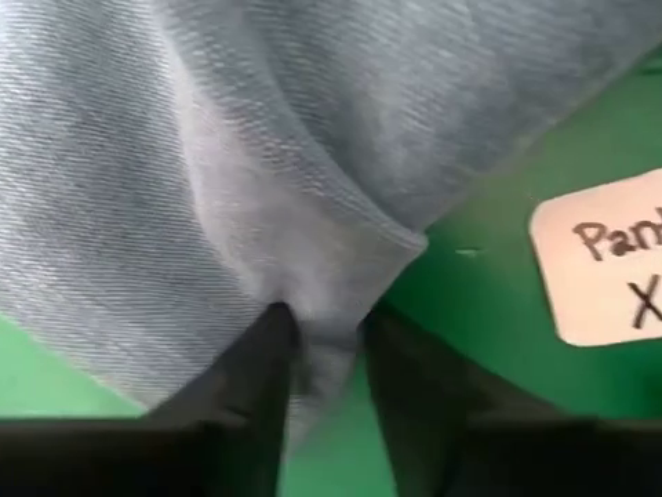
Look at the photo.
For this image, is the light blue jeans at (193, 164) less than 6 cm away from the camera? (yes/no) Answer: No
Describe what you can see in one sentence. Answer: Dark gripper fingers are at a corner of greyish-blue denim-like fabric lying on a green surface, with a pale handwritten label to the right.
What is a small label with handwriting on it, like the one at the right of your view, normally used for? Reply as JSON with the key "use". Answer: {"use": "marking or identifying something"}
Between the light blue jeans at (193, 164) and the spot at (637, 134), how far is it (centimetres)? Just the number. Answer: 9.3
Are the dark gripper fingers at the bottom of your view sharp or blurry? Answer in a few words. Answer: Blurry and out of focus.
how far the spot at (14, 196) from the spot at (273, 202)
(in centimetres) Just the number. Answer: 5.9
